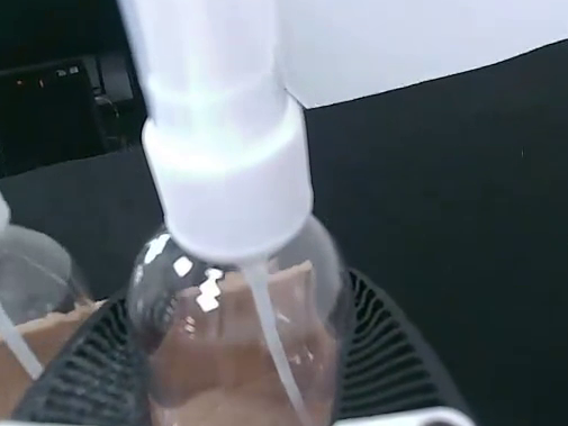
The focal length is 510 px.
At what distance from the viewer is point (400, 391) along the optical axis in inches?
3.47

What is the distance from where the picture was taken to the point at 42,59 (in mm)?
1217

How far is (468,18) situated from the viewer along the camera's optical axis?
54.8 centimetres

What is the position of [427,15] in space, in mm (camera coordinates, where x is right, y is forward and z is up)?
(168, 592, 231)

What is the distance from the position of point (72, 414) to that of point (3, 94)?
1.271 m

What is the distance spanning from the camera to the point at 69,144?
126.2 cm

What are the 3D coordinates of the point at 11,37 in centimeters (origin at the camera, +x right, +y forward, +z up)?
(-63.0, 115.9, 40.7)

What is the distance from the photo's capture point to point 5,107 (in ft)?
3.821

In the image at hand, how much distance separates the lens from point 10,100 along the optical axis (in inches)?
45.87

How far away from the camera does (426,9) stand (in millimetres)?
589

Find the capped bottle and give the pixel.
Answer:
[233,309]

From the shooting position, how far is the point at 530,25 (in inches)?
19.36
